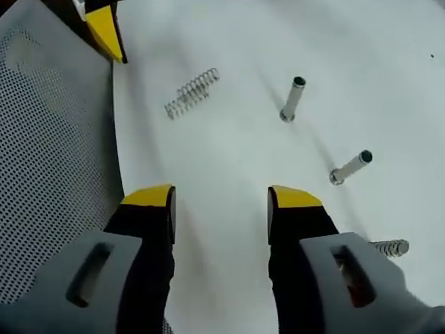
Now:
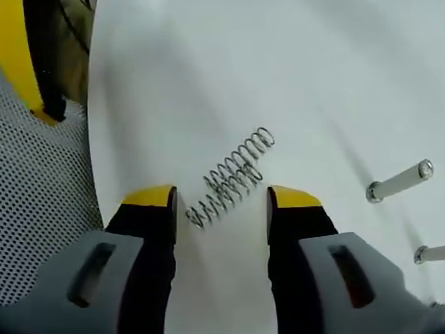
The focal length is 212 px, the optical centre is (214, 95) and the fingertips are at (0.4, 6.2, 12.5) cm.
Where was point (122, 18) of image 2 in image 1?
[143, 17]
